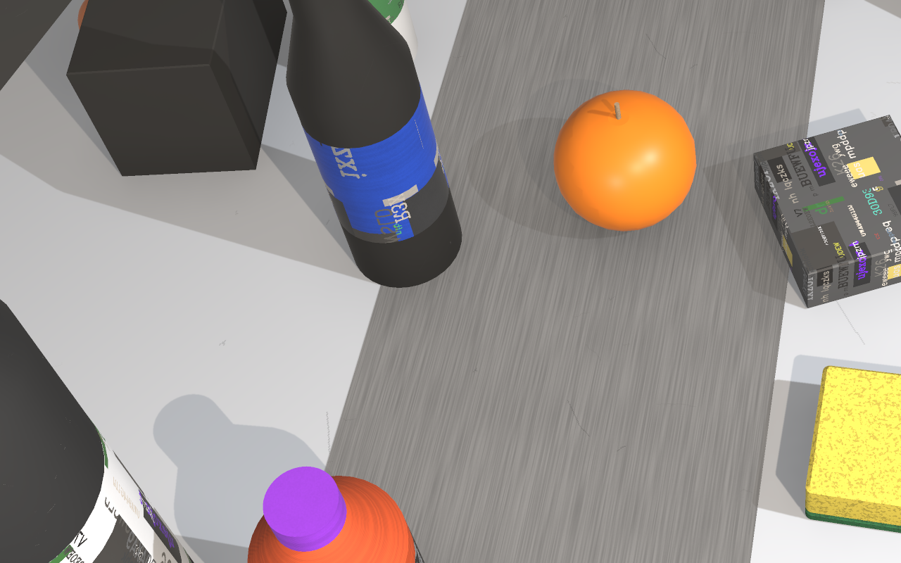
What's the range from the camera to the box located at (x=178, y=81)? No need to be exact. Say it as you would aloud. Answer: Eighty-three centimetres.
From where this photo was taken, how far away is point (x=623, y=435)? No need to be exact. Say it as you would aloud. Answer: Seventy-five centimetres.
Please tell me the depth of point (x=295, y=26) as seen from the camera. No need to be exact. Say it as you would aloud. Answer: Seventy centimetres.
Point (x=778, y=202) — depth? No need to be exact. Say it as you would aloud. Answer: Seventy-seven centimetres.
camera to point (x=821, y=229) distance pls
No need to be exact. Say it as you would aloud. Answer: Seventy-six centimetres.
